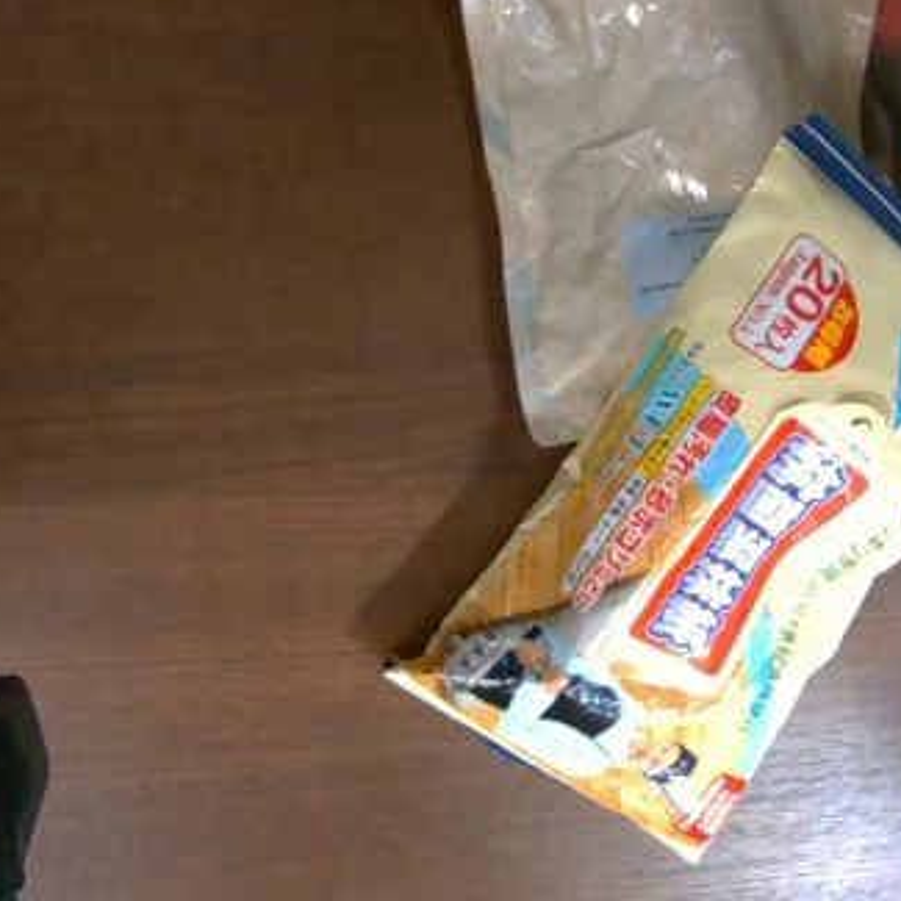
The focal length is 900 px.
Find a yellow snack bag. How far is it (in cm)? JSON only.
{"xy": [799, 431], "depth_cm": 27.4}
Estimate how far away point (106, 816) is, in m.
0.300
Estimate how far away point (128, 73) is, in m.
0.285
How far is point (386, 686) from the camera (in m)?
0.313
